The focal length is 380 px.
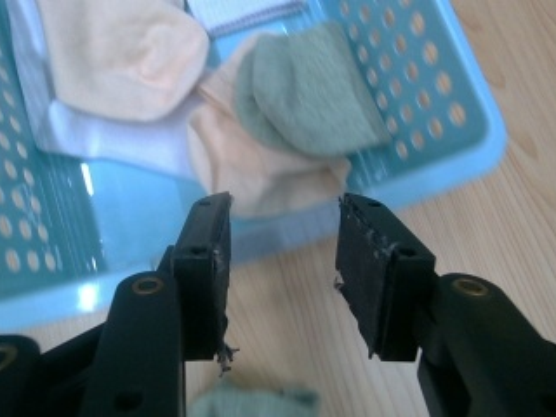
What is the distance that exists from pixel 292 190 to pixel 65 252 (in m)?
0.13

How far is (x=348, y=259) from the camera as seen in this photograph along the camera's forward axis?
0.320ft

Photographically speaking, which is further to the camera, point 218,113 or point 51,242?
point 218,113

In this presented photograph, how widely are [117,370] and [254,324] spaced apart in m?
0.16

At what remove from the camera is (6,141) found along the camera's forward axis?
0.17 m

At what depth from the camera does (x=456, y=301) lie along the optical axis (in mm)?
68

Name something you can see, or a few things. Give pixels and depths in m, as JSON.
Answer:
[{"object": "peach sock", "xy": [263, 174], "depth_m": 0.197}]

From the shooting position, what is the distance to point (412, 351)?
3.18 inches

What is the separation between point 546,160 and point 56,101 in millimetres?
296

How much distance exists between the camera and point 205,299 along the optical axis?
0.07 m

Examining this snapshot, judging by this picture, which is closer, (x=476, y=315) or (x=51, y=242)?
(x=476, y=315)

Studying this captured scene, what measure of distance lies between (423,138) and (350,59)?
0.06 metres

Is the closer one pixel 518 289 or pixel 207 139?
pixel 207 139

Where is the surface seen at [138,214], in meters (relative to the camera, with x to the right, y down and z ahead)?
(-0.078, 0.003, 0.206)

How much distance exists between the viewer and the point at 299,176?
0.20 metres

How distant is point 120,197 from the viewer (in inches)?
8.10

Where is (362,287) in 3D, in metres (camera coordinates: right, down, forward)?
(0.019, 0.018, 0.089)

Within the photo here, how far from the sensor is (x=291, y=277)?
216 millimetres
